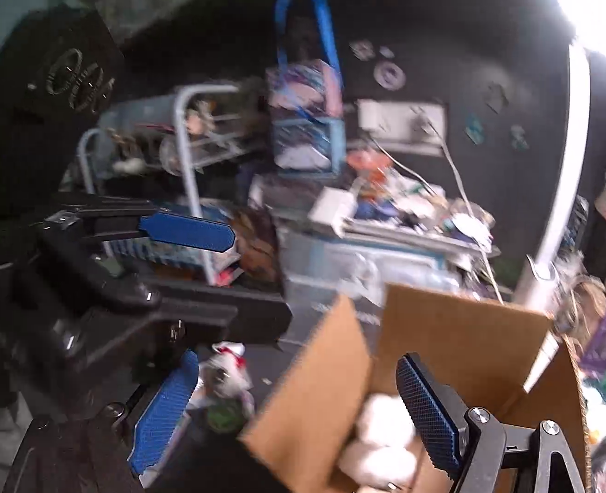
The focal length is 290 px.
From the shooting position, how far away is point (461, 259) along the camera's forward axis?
42.4 cm

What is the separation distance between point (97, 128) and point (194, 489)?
69.0 centimetres

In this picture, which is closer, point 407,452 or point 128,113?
point 407,452

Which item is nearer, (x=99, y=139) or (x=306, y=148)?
(x=306, y=148)

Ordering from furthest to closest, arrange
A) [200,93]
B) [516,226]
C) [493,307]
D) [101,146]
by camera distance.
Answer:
[101,146], [516,226], [200,93], [493,307]

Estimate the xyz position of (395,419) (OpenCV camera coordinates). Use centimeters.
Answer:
(7.9, 14.1, 19.6)

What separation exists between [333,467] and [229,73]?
695 mm

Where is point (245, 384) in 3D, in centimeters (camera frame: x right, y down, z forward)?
(-6.9, 16.4, 30.9)

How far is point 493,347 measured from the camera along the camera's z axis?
18.4cm

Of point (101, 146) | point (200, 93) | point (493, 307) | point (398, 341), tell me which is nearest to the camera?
point (493, 307)

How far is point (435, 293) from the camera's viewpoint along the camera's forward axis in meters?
0.199

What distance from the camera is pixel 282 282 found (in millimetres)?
505

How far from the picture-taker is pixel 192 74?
49.7 cm

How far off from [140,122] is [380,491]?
57.8cm

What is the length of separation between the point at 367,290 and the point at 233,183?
1.439 feet

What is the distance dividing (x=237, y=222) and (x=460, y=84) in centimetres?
46.6

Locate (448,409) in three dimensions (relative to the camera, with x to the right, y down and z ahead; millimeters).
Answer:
(47, 50, 70)

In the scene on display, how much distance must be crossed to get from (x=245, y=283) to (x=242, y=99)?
349 mm

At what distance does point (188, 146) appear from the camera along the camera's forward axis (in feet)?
1.183

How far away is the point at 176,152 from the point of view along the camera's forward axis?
0.353 meters

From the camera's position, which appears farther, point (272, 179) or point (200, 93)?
point (272, 179)

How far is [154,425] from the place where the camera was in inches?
2.58

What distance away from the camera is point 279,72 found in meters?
0.368
